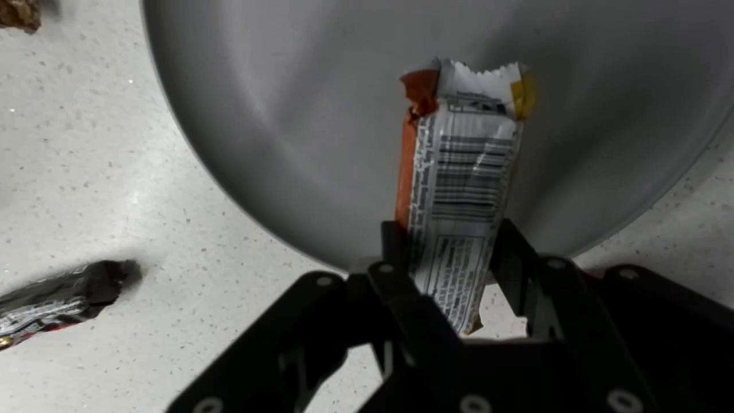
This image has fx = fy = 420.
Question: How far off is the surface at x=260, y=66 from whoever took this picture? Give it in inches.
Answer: 8

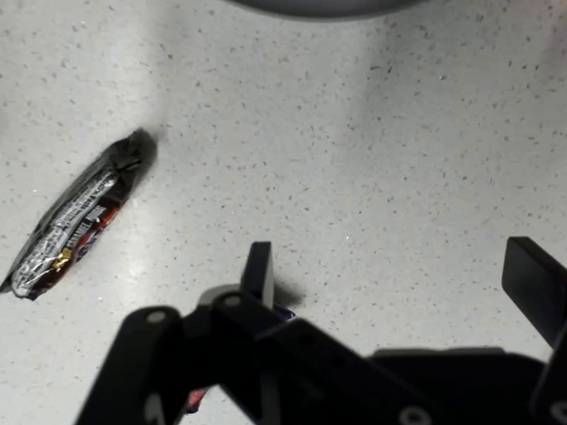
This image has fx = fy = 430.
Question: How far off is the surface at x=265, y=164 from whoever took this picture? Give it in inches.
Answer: 10

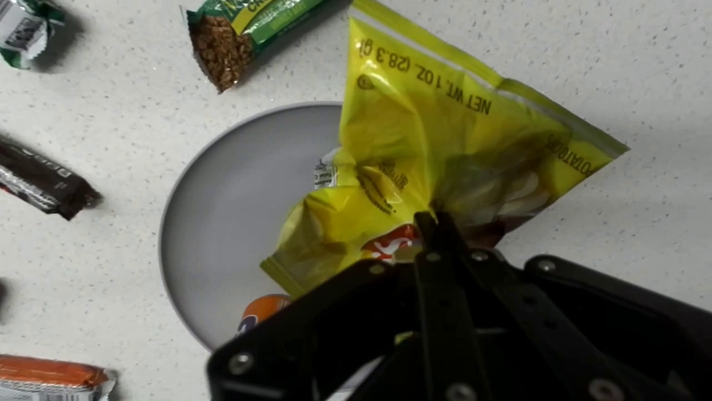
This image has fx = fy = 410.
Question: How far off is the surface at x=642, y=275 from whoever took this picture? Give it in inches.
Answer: 14

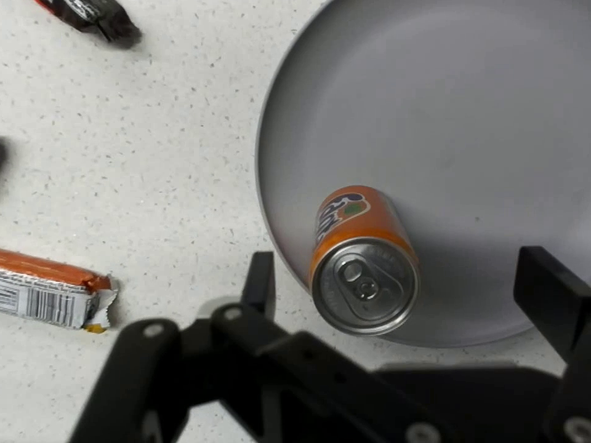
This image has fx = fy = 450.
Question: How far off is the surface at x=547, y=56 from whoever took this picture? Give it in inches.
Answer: 11

